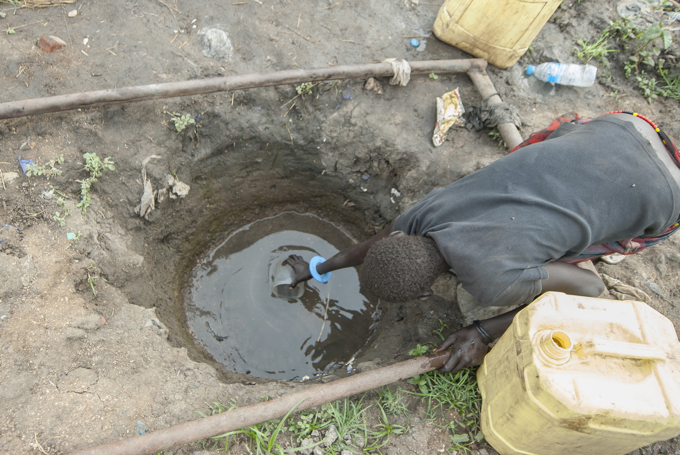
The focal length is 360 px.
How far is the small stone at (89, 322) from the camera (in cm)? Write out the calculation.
Opposite edges: (73, 325), (105, 320)
Actual size: about 16.3 cm
Size in pixels = sqrt((105 - 73)^2 + (325 - 320)^2) = 32 px
Distance from the camera = focal length * actual size / size in pixels = 360 * 16.3 / 32 = 183.4 cm
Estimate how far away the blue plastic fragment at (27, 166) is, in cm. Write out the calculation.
Opposite edges: (19, 155), (32, 167)
Actual size: about 9.9 cm
Size in pixels = sqrt((32 - 19)^2 + (167 - 155)^2) = 18 px
Distance from the camera = focal length * actual size / size in pixels = 360 * 9.9 / 18 = 198.0 cm
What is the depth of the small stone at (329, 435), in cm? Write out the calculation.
Opposite edges: (334, 425), (325, 446)
Actual size: about 10.8 cm
Size in pixels = sqrt((334 - 325)^2 + (446 - 425)^2) = 23 px
Distance from the camera = focal length * actual size / size in pixels = 360 * 10.8 / 23 = 169.0 cm
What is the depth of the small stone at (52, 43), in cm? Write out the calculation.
Opposite edges: (38, 43), (66, 43)
Actual size: about 17.9 cm
Size in pixels = 66 - 38 = 28 px
Distance from the camera = focal length * actual size / size in pixels = 360 * 17.9 / 28 = 230.1 cm
